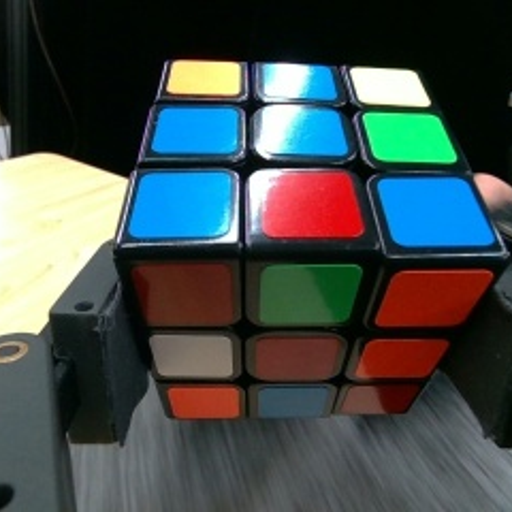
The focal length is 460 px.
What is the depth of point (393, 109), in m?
0.094
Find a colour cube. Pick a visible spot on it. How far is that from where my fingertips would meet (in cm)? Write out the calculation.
Where the fingertips would meet: pixel (282, 282), depth: about 11.2 cm
Colour cube: pixel (312, 254), depth: about 7.4 cm
Ahead = object depth - fingertip depth = 7.4 - 11.2 = -3.8 cm
Right of the fingertips: about 0.1 cm
Down from the fingertips: about -0.7 cm
Total distance = sqrt(ahead^2 + right^2 + down^2) = sqrt((-3.8)^2 + 0.1^2 + (-0.7)^2) = 3.9 cm
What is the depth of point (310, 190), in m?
0.080
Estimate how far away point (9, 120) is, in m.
1.447
